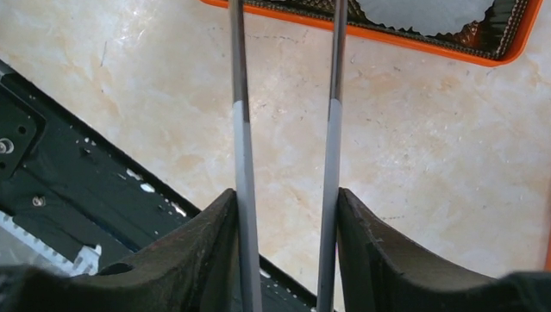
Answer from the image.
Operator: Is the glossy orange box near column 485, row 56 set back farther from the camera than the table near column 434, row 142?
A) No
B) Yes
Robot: A
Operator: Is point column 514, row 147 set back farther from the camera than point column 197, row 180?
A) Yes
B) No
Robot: B
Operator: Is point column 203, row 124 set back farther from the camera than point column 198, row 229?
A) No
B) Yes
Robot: B
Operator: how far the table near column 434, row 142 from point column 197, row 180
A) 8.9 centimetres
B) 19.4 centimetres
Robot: B
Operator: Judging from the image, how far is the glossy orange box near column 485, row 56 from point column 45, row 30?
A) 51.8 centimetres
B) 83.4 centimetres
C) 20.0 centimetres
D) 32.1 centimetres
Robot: D
